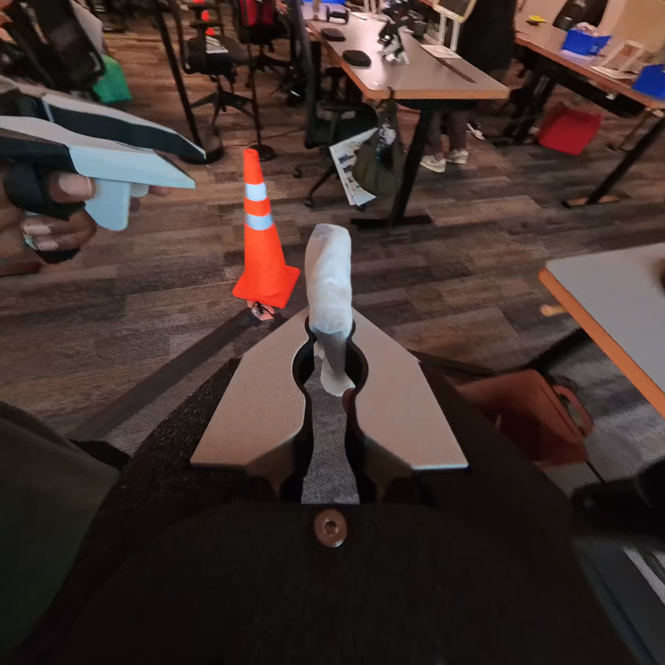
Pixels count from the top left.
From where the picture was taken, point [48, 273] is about 5.0 ft away.
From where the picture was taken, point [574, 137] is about 9.0 ft away.
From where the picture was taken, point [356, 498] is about 3.4 ft away.
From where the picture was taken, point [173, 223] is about 6.0 ft away.
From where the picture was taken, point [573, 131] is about 8.9 ft away.
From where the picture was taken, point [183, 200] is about 6.4 ft away.
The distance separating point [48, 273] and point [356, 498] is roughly 6.4 ft.
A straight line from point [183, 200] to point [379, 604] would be 7.8 ft long.
